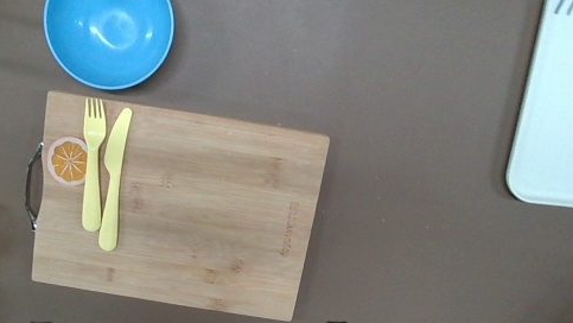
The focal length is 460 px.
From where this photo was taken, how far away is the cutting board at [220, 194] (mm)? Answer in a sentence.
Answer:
The distance between the lens and the cutting board at [220, 194] is 544 mm.
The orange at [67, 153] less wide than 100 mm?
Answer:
yes
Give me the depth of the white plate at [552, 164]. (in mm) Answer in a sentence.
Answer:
The white plate at [552, 164] sits 544 mm from the camera.
